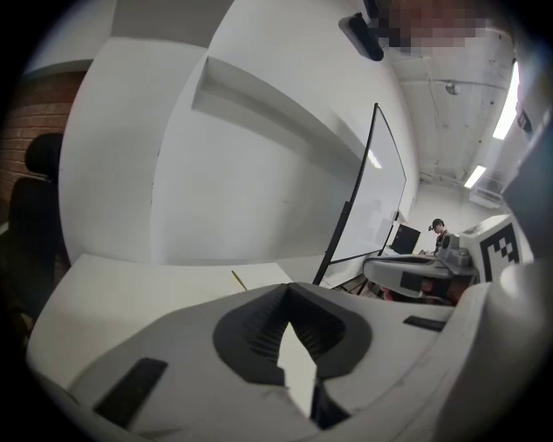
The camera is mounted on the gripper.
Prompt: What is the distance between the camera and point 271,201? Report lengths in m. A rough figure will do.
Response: From the viewpoint of this photo, point 271,201 is 0.70 m away.

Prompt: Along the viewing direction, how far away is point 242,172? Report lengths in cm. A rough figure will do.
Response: The range from the camera to point 242,172 is 57 cm.

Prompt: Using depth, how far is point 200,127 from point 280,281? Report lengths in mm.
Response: Measured point to point, point 200,127 and point 280,281 are 703 mm apart.

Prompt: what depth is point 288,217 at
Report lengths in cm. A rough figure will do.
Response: The estimated depth of point 288,217 from the camera is 80 cm.

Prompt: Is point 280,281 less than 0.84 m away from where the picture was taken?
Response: Yep.

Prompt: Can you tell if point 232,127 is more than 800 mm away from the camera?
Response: Nope.

